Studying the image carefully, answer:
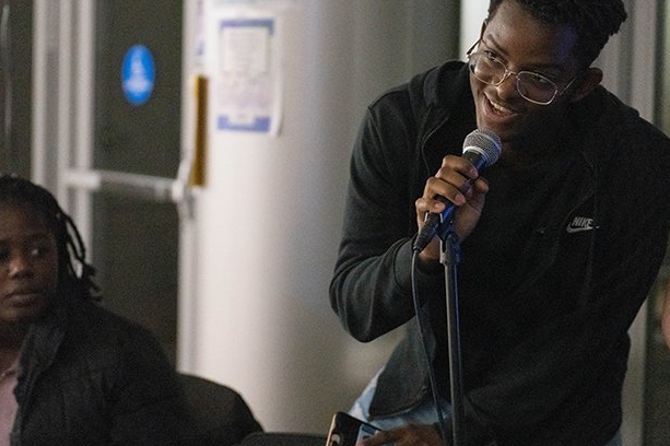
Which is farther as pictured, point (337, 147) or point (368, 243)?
point (337, 147)

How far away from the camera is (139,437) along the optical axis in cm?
512

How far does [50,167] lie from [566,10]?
22.7ft

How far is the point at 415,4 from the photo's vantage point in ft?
22.3

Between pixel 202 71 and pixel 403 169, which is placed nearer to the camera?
pixel 403 169

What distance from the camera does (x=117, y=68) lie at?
10.2 m

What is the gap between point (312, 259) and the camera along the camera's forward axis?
6900mm

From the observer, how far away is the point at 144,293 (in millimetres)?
10937

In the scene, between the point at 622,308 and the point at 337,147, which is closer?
the point at 622,308

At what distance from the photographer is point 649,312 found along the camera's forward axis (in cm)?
651

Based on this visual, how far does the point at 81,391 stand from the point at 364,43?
1901mm

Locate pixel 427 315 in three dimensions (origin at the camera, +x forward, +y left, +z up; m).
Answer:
(3.81, -0.14, -0.14)

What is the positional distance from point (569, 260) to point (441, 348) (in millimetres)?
269

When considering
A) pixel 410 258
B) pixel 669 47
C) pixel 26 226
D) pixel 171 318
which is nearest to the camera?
pixel 410 258

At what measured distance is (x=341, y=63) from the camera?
679 centimetres

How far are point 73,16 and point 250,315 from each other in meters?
3.34

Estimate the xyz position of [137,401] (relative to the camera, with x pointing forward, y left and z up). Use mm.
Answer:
(5164, 401, -362)

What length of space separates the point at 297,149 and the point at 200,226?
0.74 metres

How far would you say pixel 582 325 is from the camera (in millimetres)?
3963

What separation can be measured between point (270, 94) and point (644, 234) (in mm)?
3075

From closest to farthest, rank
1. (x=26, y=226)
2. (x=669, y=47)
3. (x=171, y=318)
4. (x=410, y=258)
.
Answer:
(x=410, y=258) → (x=26, y=226) → (x=669, y=47) → (x=171, y=318)

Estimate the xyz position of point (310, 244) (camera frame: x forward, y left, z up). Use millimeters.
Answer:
(6889, 65, -58)

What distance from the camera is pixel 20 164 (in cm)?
1146
